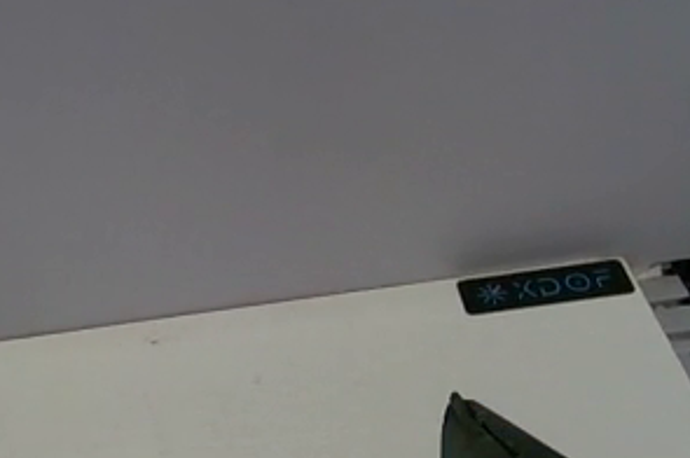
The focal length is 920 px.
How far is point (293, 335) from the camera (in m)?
0.609
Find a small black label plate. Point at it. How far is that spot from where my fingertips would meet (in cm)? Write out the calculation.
Where the fingertips would meet: at (193, 422), depth ~ 14.9 cm
Small black label plate: at (541, 290), depth ~ 60.5 cm
Forward = object depth - fingertip depth = 60.5 - 14.9 = 45.6 cm
Right of the fingertips ~ 21.1 cm
Down from the fingertips ~ -3.6 cm
Straight-line distance = sqrt(forward**2 + right**2 + down**2) = sqrt(45.6**2 + 21.1**2 + (-3.6)**2) = 50.4 cm
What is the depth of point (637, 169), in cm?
56.7
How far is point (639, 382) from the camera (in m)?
0.542
